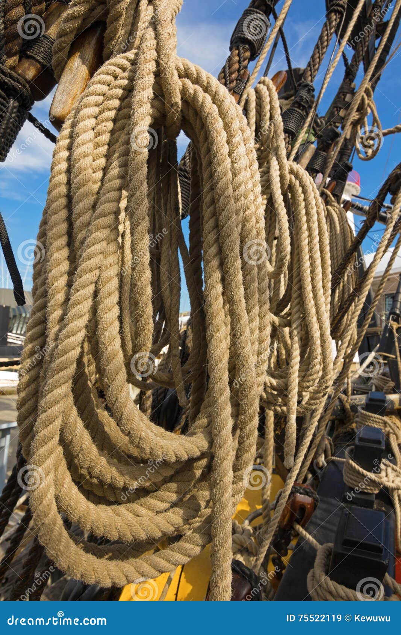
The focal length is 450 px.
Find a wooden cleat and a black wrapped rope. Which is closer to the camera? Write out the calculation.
Wooden cleat: at (77, 72), depth ≈ 66.9 cm
Black wrapped rope: at (251, 32), depth ≈ 112.8 cm
Comparison: 66.9 < 112.8
Closer: wooden cleat
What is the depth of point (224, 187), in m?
0.60
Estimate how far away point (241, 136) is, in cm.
61.7
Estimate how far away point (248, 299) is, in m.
0.62
